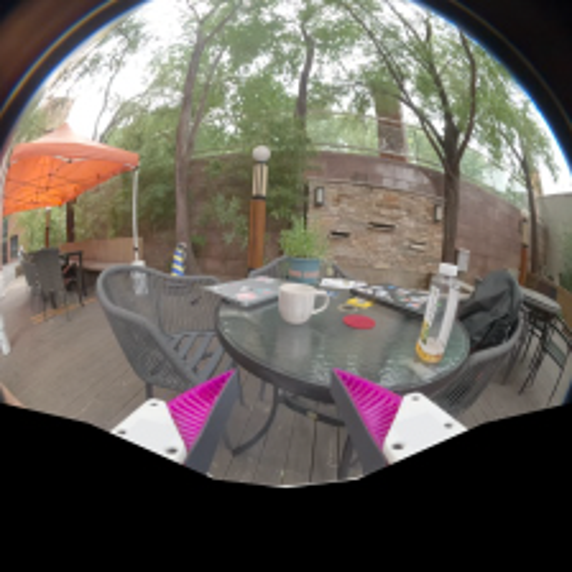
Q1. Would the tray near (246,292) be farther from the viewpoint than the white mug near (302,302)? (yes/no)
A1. yes

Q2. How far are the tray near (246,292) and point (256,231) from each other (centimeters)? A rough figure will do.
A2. roughly 221 centimeters

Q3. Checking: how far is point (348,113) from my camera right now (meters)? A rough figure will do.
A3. About 2.91 meters from the camera.

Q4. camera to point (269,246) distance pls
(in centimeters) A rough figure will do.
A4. It's about 328 centimeters away.

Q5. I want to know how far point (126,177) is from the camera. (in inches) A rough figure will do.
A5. Estimated at 114 inches.

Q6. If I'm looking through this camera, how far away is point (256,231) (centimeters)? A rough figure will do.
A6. Estimated at 278 centimeters.

